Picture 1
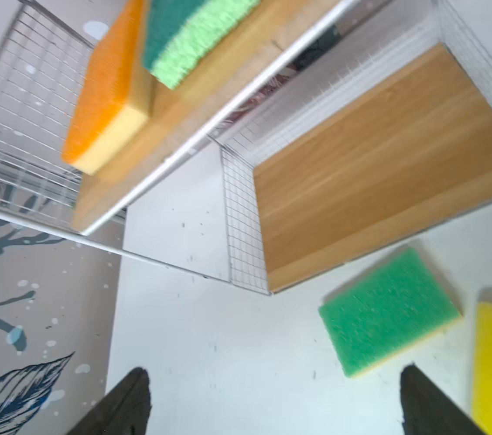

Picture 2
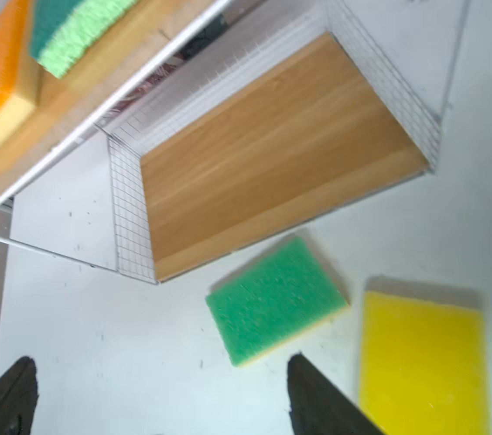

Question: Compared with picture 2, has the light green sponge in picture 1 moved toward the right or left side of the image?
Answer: right

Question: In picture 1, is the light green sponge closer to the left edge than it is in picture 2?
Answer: no

